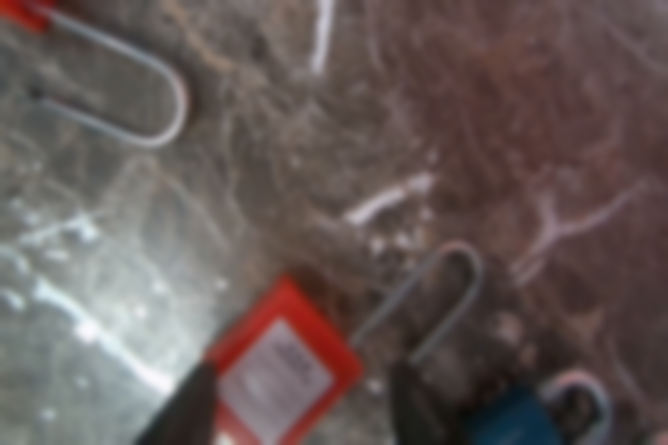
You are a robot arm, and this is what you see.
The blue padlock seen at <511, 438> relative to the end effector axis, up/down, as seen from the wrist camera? Roughly 3.9 cm down.
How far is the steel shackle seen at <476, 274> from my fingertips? Estimated at 8.3 cm.
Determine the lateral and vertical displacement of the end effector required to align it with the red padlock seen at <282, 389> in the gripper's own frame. The move is 0.5 cm to the left and 1.0 cm down.
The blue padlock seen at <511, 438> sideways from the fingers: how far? Close to 7.9 cm to the right.
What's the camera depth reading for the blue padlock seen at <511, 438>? I'd say 11.6 cm.
